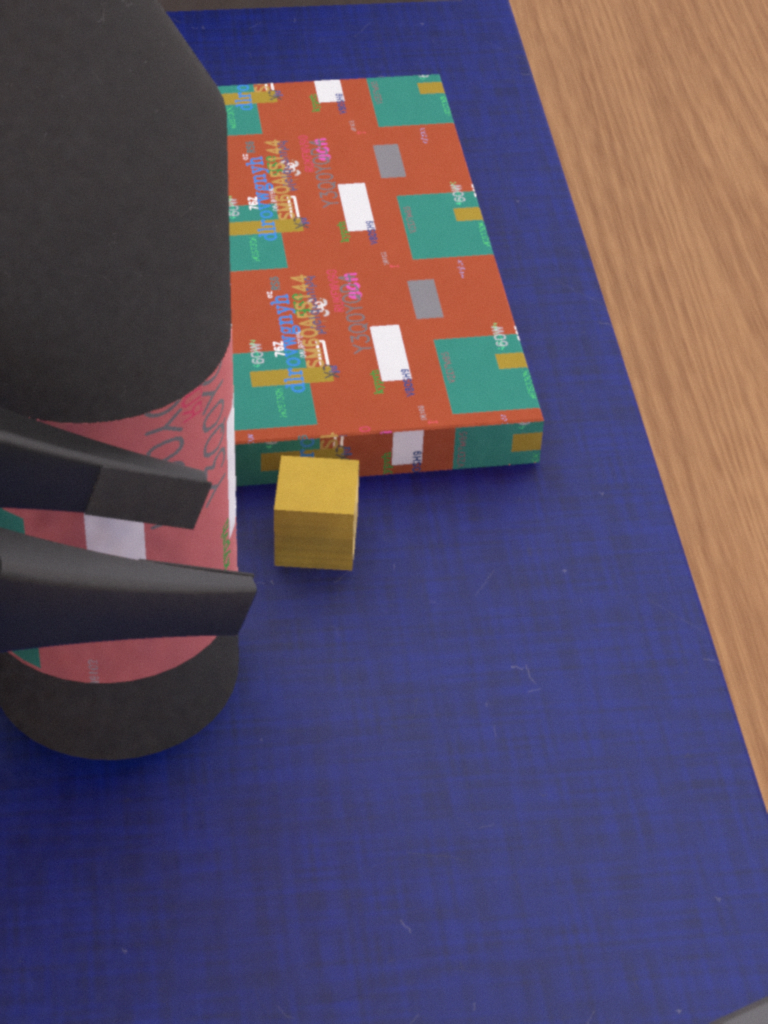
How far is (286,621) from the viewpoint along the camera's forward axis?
0.792 m

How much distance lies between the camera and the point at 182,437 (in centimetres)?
65.5

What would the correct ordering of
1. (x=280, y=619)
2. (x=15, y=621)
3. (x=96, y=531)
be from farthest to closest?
(x=280, y=619), (x=96, y=531), (x=15, y=621)

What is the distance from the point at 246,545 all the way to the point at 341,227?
175mm

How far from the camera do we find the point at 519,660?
2.566 feet

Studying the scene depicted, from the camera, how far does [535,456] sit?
2.805 ft

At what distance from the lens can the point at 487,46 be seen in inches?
42.45

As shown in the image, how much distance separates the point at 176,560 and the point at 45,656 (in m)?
0.060

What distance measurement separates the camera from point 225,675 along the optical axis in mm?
753

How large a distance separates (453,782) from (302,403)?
179 mm

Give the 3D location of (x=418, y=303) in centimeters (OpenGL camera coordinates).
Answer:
(1.4, 8.6, -89.1)

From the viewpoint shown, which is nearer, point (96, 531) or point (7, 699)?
point (96, 531)

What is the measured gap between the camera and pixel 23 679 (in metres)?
0.727

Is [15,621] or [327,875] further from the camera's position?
[327,875]

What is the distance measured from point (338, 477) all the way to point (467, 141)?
0.273m

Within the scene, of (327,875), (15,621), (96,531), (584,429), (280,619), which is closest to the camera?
(15,621)

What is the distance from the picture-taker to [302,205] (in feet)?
3.076

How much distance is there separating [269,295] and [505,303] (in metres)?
0.098

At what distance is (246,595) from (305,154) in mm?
423

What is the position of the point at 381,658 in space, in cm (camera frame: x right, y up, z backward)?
(-0.1, -5.3, -78.1)

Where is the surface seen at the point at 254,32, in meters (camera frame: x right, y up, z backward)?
(-0.065, 0.240, -1.081)

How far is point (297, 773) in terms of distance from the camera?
2.432 feet
